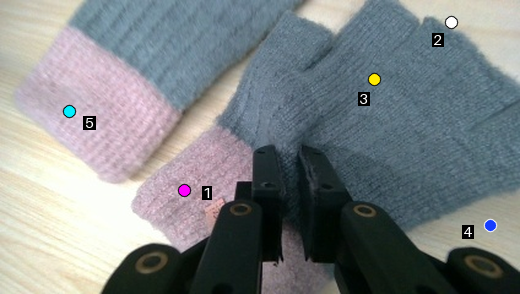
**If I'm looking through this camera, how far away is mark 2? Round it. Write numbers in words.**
Twelve centimetres.

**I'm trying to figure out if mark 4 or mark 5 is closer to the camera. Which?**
Mark 4.

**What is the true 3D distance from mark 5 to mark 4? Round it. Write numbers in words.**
Twenty centimetres.

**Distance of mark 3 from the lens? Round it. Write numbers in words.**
Nine centimetres.

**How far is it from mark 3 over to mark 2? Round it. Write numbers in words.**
Six centimetres.

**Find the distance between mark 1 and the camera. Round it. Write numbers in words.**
Ten centimetres.

